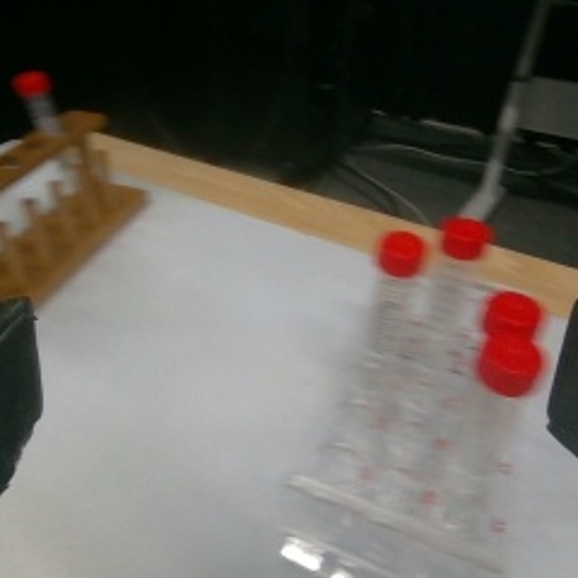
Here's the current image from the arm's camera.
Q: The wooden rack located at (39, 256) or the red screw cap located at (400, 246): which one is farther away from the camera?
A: the wooden rack
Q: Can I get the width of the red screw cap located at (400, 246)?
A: approximately 0.7 inches
